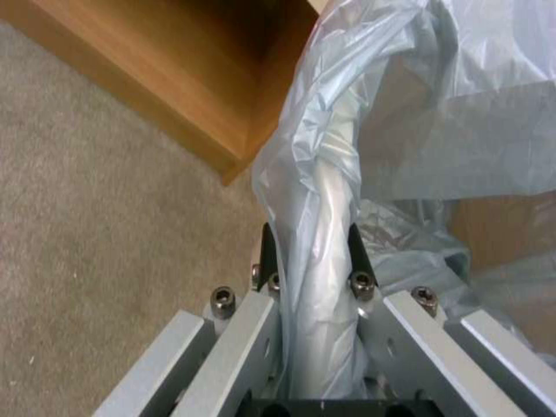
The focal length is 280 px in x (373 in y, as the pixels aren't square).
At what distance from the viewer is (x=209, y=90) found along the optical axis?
1.430 feet

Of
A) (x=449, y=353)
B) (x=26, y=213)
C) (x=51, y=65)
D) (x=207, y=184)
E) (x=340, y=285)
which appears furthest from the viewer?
(x=207, y=184)

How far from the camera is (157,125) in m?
0.422

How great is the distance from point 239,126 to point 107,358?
29.7 centimetres

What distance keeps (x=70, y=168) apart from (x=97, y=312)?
13.8cm

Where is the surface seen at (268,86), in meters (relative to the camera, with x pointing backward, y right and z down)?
(-0.452, -0.016, -0.146)

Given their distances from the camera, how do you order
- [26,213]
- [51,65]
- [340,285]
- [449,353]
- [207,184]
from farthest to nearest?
1. [207,184]
2. [51,65]
3. [26,213]
4. [340,285]
5. [449,353]

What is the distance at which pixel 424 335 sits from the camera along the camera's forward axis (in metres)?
0.076

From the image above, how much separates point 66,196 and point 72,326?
4.58 inches

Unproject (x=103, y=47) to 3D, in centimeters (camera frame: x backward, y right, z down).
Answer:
(-34.5, -21.5, -14.9)

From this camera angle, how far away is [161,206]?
0.413 m

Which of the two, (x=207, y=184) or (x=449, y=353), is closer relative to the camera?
(x=449, y=353)

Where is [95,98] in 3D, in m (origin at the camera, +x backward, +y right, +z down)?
(-0.385, -0.251, -0.113)

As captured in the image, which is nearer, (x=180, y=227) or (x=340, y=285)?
(x=340, y=285)

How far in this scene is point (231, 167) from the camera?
18.00 inches

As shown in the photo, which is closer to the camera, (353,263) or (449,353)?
(449,353)

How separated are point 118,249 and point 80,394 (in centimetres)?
12.7

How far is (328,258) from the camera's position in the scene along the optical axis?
0.328ft

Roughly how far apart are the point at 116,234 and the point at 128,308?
0.242 feet

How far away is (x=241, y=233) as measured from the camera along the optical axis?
0.492 metres

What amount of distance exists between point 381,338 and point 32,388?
1.180 ft

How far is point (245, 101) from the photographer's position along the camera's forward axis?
47.6 cm

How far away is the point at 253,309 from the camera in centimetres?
8.8
